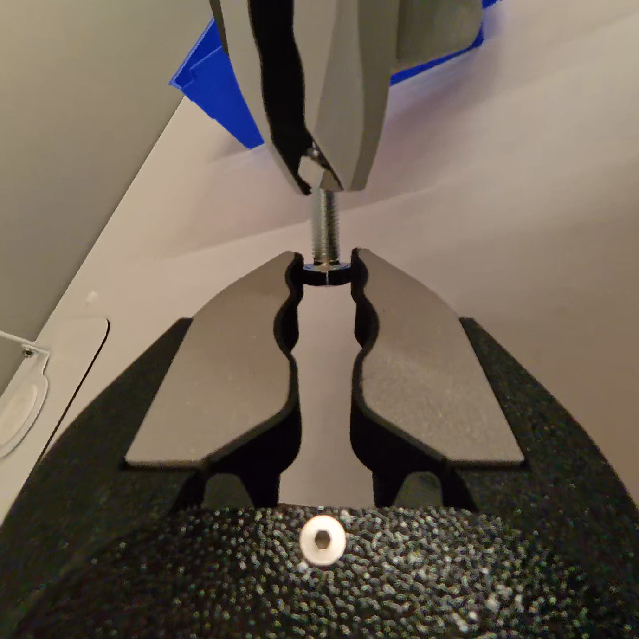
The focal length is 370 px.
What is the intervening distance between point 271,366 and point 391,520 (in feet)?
0.129

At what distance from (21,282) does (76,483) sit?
571mm

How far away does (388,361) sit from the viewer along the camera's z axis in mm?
85

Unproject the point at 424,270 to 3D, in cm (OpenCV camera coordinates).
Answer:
(5.9, -2.9, 20.7)

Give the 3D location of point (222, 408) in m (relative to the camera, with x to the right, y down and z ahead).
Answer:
(-0.019, 0.016, 0.075)

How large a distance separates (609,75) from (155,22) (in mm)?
815

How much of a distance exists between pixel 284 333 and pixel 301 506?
12.2 centimetres

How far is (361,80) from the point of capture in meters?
0.084

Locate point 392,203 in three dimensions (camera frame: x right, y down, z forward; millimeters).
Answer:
(50, -81, 247)

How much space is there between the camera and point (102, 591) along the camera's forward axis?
49 millimetres

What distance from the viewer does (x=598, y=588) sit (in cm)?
5.2

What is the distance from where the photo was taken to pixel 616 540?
2.22 inches

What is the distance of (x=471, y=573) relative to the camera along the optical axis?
5.0cm

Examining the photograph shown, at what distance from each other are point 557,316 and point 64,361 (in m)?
0.456

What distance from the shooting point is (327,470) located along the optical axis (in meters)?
0.188

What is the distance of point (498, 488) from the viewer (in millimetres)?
63

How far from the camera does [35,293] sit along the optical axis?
20.22 inches
